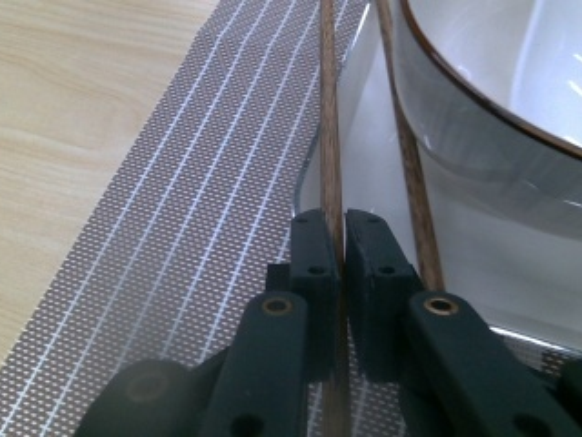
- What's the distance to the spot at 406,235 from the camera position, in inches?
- 5.4 in
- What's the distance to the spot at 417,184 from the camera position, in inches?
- 5.7 in
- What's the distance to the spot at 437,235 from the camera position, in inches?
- 5.3 in
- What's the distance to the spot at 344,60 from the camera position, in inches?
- 6.9 in
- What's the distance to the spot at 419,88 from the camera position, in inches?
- 3.7 in
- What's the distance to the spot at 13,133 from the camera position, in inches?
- 7.0 in
